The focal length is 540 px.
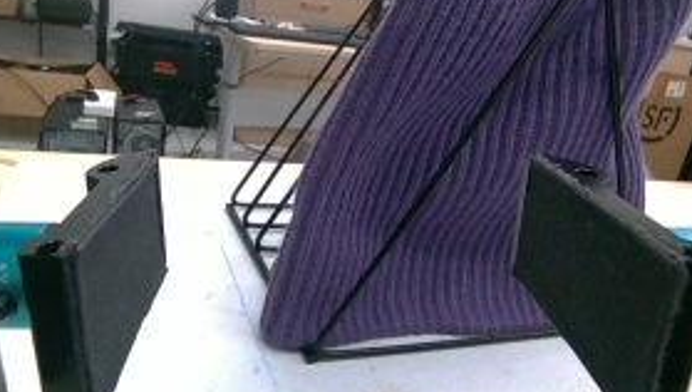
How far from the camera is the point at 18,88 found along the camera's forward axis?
2146 millimetres

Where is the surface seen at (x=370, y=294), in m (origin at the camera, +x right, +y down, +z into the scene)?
(0.011, 0.045, 0.253)

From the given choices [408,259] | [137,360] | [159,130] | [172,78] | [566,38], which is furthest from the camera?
[172,78]

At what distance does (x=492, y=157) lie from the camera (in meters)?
0.246

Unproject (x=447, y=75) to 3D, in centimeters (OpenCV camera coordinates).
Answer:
(3.9, -4.7, 21.1)

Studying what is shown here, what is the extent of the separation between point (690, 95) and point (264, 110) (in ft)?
7.513

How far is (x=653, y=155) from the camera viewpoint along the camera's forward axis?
9.905 ft

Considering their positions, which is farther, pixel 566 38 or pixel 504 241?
pixel 504 241

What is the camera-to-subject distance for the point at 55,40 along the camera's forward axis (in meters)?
2.815

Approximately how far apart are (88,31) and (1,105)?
89.2 cm

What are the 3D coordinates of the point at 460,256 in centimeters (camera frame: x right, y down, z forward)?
(5.5, 3.0, 27.6)

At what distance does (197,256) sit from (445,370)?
143 mm

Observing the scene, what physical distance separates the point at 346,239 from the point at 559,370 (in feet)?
0.397

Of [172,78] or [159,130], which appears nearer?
[159,130]

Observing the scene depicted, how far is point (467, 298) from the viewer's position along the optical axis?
280 millimetres

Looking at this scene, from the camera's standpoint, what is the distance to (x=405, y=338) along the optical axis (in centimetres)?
26.6

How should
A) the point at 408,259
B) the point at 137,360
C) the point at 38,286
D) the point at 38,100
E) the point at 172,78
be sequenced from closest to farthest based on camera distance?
1. the point at 38,286
2. the point at 137,360
3. the point at 408,259
4. the point at 38,100
5. the point at 172,78

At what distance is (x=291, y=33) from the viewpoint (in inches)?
64.20

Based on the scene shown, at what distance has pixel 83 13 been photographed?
2597 mm

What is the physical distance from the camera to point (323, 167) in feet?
0.713

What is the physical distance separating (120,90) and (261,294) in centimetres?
270.9

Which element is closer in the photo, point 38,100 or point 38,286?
point 38,286

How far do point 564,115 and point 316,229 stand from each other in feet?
0.399
